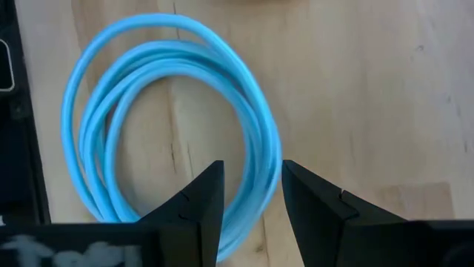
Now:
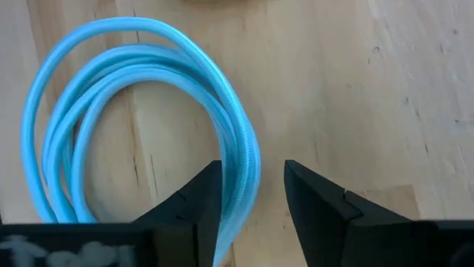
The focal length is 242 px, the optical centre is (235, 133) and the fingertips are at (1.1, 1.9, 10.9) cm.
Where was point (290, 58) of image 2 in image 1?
[329, 56]
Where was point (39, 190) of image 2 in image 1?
[78, 176]
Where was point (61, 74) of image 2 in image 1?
[100, 62]
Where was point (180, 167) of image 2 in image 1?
[215, 157]
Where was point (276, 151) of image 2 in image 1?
[305, 143]
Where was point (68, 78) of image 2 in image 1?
[106, 68]
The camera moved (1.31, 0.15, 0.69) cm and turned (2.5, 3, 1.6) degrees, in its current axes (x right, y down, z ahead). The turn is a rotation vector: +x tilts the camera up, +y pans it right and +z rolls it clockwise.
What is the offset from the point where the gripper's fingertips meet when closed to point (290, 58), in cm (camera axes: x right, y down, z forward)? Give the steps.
Same point in image 1: (329, 56)
Lens distortion: small
With the camera's turn undone = (329, 56) rotated by (-2.5, -3, -1.6) degrees = (312, 66)
Disparity in x = 312 - 290 = 22 px
Pixels from centre = 312 - 235 = 77 px
Depth = (focal length · move right - pixels from centre · move ahead) / disparity = (242 · 1.31 - 77 · 0.69) / 22 = (317.02 - 53.13) / 22 = 263.89 / 22 = 12.0 cm
Right of the camera = (x - centre x) · depth / focal length = (290 - 235) · 12.0 / 242 = 2.7 cm
Down from the camera = (y - centre y) · depth / focal length = (58 - 133) · 12.0 / 242 = -3.7 cm
From the fingertips = (right, down, depth) - fingertips = (2.7, -3.7, 12.0) - (1.1, 1.9, 10.9) = (1.6, -5.6, 1.1) cm
If I closed now, would that point be between the fingertips? no
